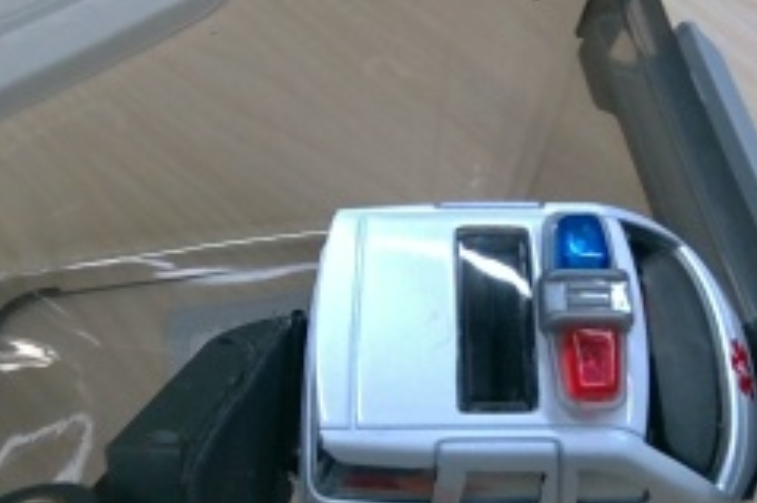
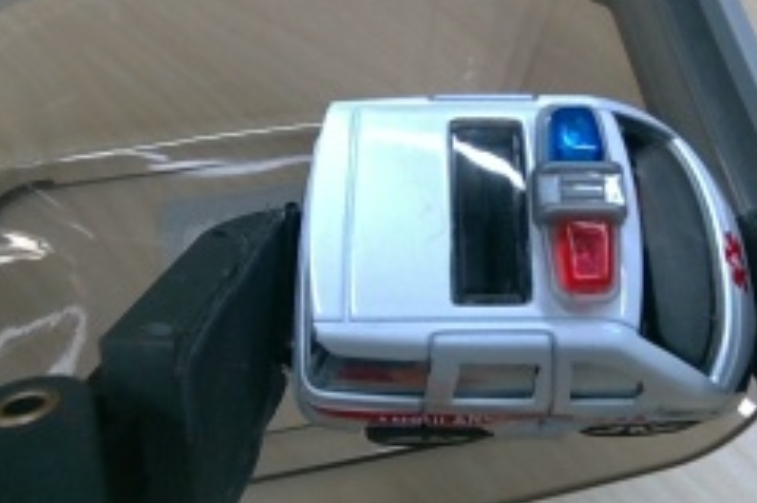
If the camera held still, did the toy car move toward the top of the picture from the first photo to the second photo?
Yes
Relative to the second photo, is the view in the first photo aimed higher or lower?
Higher
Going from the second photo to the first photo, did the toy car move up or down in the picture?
Down
